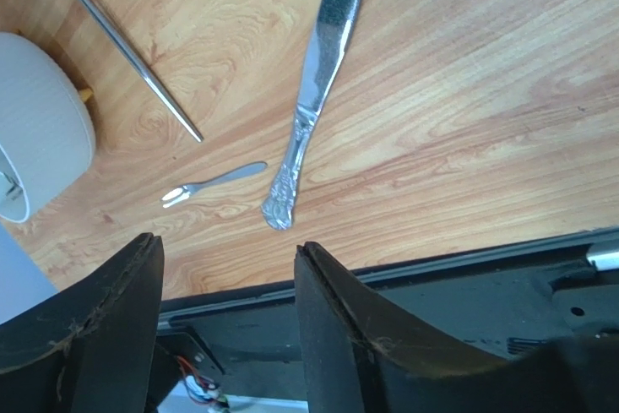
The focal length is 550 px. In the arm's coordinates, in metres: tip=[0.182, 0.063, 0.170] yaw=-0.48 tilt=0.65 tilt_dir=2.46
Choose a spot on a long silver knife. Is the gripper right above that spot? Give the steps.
Long silver knife: pixel (339, 8)
Spot straight below the gripper: (442, 13)
Offset right in the image ≈ -0.048 m
Offset up in the image ≈ -0.009 m
Image right, in the arm's axes = (cos(yaw), sin(yaw)) = (cos(-0.48), sin(-0.48)) = (0.887, -0.462)
Image up, in the arm's axes = (-sin(yaw), cos(yaw)) = (0.462, 0.887)
Move = offset right × image right + offset up × image up = -0.048 × (0.887, -0.462) + (-0.009) × (0.462, 0.887) = (-0.047, 0.014) m
Goal = tip + move = (0.182, 0.063) + (-0.047, 0.014) = (0.135, 0.077) m
Length of the move = √((-0.047)² + 0.014²) = 0.049 m
Lined up (within 0.02 m)? 0.049 ≥ 0.02, so no
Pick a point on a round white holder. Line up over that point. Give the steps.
Round white holder: pixel (8, 149)
Spot straight below the gripper: (442, 13)
Offset right in the image ≈ -0.256 m
Offset up in the image ≈ -0.143 m
Image right, in the arm's axes = (cos(yaw), sin(yaw)) = (cos(-0.48), sin(-0.48)) = (0.887, -0.462)
Image up, in the arm's axes = (-sin(yaw), cos(yaw)) = (0.462, 0.887)
Move = offset right × image right + offset up × image up = -0.256 × (0.887, -0.462) + (-0.143) × (0.462, 0.887) = (-0.293, -0.009) m
Goal = tip + move = (0.182, 0.063) + (-0.293, -0.009) = (-0.111, 0.054) m
Length of the move = √((-0.293)² + (-0.009)²) = 0.293 m
Lined up before the move (within 0.02 m)? 0.293 ≥ 0.02, so no
